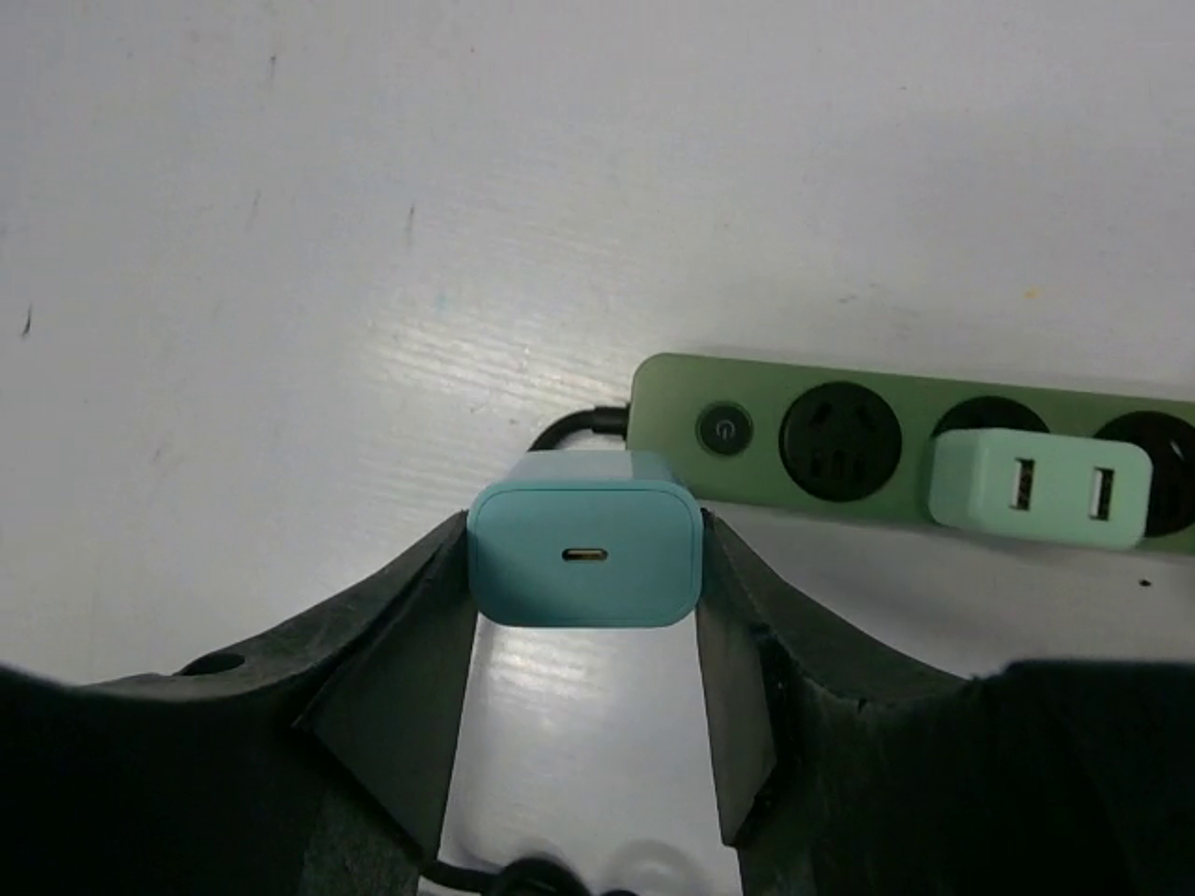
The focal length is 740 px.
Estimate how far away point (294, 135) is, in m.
0.28
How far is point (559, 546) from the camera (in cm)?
13.2
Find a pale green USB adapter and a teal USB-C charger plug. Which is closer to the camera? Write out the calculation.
Pale green USB adapter: at (1039, 486), depth ≈ 17.4 cm
Teal USB-C charger plug: at (587, 536), depth ≈ 13.1 cm
Compare the depths: 13.1 < 17.4
Closer to the camera: teal USB-C charger plug
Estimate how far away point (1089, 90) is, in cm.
24.6
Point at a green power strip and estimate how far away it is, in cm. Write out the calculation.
Position in the image: (815, 439)
Edge pixels: (908, 521), (922, 378)
Size in pixels = √((922 - 908)² + (521 - 378)²) = 144 px
Real size ≈ 4.4 cm
Depth = focal length · real size / size in pixels = 740 · 4.4 / 144 = 22.6 cm
